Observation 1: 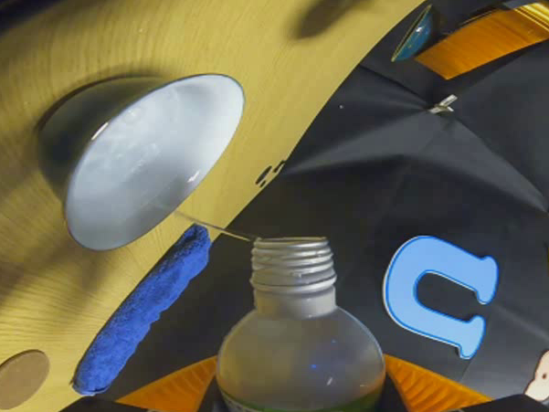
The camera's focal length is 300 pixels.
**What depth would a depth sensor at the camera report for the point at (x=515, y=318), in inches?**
Around 19.6 in.

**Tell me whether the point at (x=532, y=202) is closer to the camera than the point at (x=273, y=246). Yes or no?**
No

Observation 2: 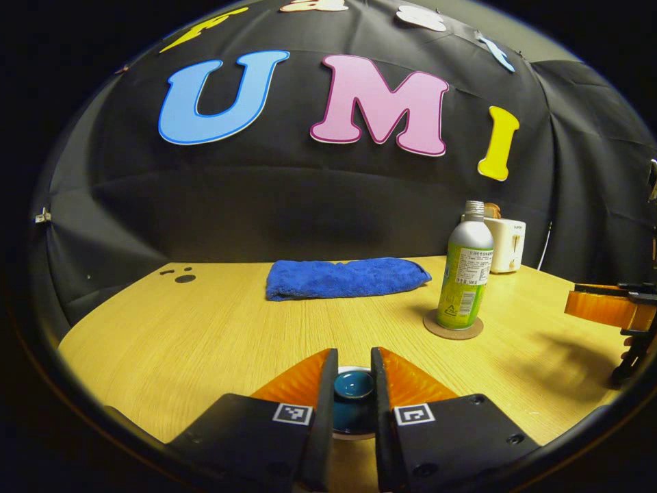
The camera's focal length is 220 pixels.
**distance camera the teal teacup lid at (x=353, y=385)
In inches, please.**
3.8 in.

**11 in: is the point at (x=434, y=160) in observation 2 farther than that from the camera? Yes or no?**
Yes

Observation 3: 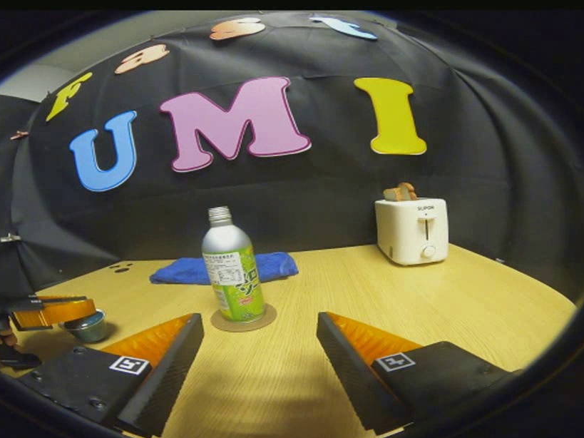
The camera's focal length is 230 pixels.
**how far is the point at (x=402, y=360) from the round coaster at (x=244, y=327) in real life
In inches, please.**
roughly 10.5 in

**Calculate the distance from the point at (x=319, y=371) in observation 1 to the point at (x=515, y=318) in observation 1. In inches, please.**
approx 28.7 in

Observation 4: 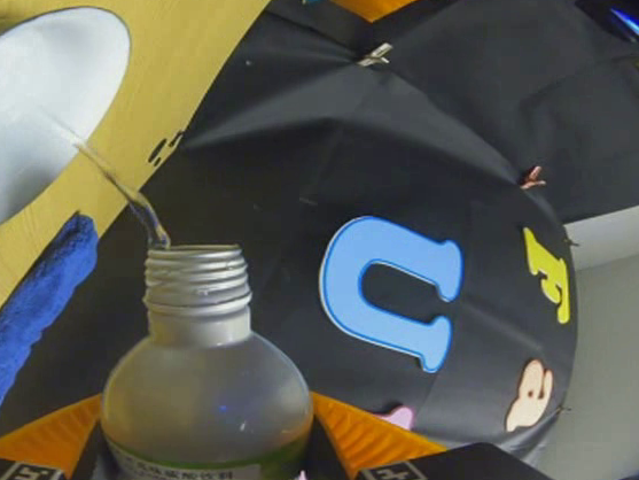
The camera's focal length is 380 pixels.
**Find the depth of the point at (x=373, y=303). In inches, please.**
About 25.2 in.

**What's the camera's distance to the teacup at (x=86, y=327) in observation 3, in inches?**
I'd estimate 7.8 in.

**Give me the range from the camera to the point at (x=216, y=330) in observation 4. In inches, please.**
Maybe 3.8 in.

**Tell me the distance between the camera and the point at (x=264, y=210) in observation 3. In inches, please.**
Roughly 24.3 in.

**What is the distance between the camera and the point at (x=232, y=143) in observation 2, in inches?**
Somewhere near 17.0 in.

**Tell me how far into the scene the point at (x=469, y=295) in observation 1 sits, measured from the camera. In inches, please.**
It's roughly 21.0 in from the lens.

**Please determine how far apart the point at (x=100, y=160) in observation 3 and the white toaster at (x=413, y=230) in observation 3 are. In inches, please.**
35.0 in

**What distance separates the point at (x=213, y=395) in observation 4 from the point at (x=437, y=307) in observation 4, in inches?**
Close to 25.5 in.

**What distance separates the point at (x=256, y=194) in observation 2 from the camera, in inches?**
19.8 in, roughly.

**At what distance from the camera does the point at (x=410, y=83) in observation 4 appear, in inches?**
29.1 in or so.

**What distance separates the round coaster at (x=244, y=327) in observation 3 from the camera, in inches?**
Its depth is about 11.4 in.

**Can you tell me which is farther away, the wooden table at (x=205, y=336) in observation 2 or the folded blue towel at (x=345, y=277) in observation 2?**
Farther: the folded blue towel

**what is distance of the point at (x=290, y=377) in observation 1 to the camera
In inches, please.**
I'd estimate 3.2 in.

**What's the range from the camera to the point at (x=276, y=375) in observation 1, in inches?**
Depth: 3.2 in.

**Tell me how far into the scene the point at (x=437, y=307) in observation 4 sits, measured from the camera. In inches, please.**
It's roughly 26.7 in from the lens.

